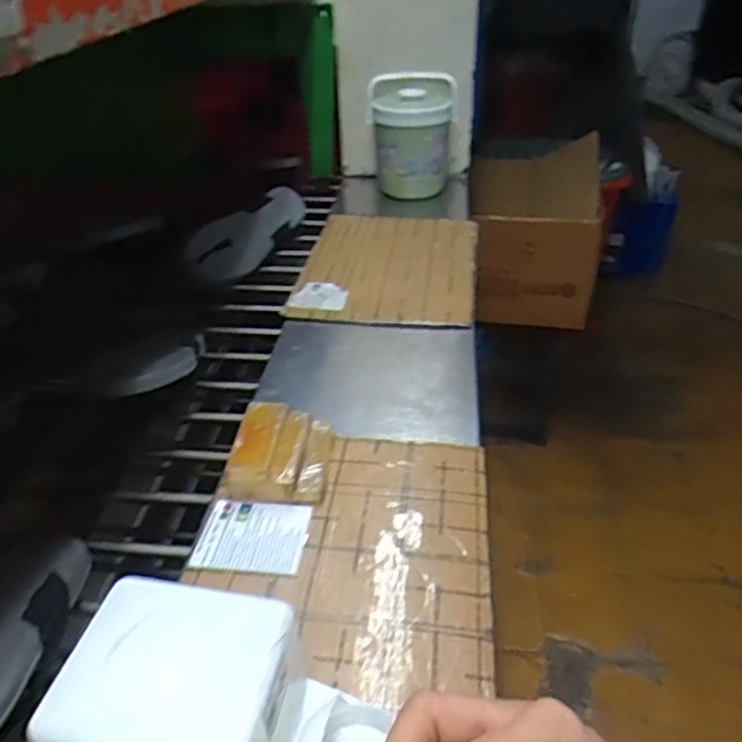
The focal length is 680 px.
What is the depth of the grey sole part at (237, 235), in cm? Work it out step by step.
Edges: (187, 270), (305, 206)
Real size ≈ 23.1 cm
Size in pixels = √((305 - 187)² + (270 - 206)²) = 134 px
Distance from the camera = focal length × real size / size in pixels = 680 × 23.1 / 134 = 117.2 cm
